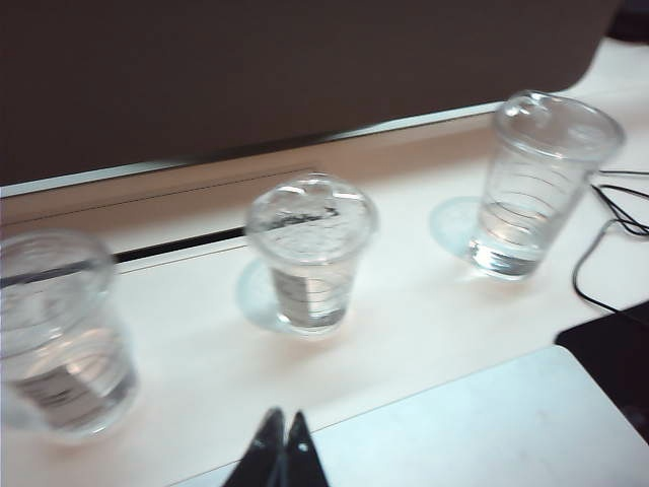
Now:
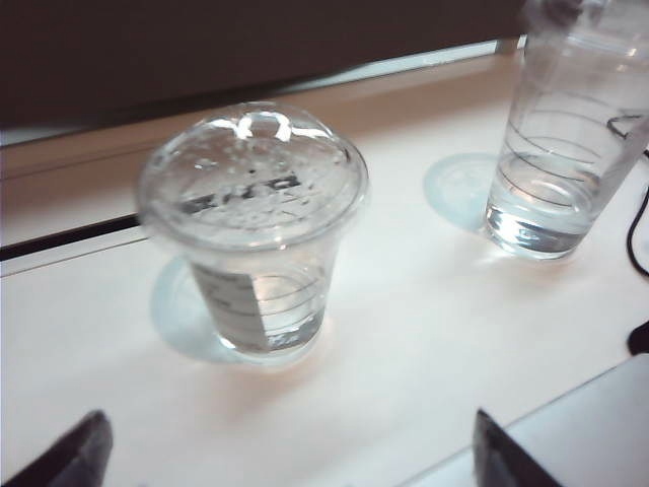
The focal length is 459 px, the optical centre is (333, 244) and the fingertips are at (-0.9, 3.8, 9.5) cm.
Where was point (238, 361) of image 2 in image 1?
[291, 332]
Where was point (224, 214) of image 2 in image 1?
[292, 242]
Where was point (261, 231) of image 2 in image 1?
[312, 254]
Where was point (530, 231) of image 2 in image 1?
[500, 259]
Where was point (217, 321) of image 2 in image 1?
[282, 304]
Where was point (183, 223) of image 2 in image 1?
[268, 245]
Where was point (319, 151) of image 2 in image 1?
[351, 207]
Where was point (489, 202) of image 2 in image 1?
[472, 236]
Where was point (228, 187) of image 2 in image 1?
[295, 226]
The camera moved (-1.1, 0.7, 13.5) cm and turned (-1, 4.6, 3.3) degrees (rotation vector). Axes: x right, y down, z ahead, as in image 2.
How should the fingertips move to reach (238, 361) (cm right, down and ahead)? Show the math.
Match in image 1: (291, 332)
Lens distortion: small
With the camera's turn undone = (291, 332) rotated by (1, -4.6, -3.3) degrees = (259, 328)
Parallax in y = 328 - 361 = -33 px
Pixels from centre = 328 - 244 = 84 px
Depth = (focal length * move down - pixels from centre * move ahead) / parallax = (459 * 0.7 - 84 * 13.5) / (-33) = (321.3 - 1134) / (-33) = -812.7 / (-33) = 24.6 cm
Right of the camera = (x - centre x) * depth / focal length = (238 - 333) * 24.6 / 459 = -5.1 cm
Down from the camera = (y - centre y) * depth / focal length = (361 - 244) * 24.6 / 459 = 6.3 cm
Offset = (right, down, depth) - fingertips = (-5.1, 6.3, 24.6) - (-0.9, 3.8, 9.5) = (-4.2, 2.5, 15.1) cm
Between the fingers? no
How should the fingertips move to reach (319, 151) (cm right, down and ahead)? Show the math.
Match in image 1: (351, 207)
Lens distortion: small
With the camera's turn undone = (351, 207) rotated by (1, -4.6, -3.3) degrees = (312, 199)
Parallax in y = 199 - 151 = 48 px
Pixels from centre = 199 - 244 = -45 px
Depth = (focal length * move down - pixels from centre * move ahead) / parallax = (459 * 0.7 - (-45) * 13.5) / 48 = (321.3 - (-607.5)) / 48 = 928.8 / 48 = 19.3 cm
Right of the camera = (x - centre x) * depth / focal length = (319 - 333) * 19.3 / 459 = -0.6 cm
Down from the camera = (y - centre y) * depth / focal length = (151 - 244) * 19.3 / 459 = -3.9 cm
Offset = (right, down, depth) - fingertips = (-0.6, -3.9, 19.3) - (-0.9, 3.8, 9.5) = (0.3, -7.7, 9.8) cm
Between the fingers? no
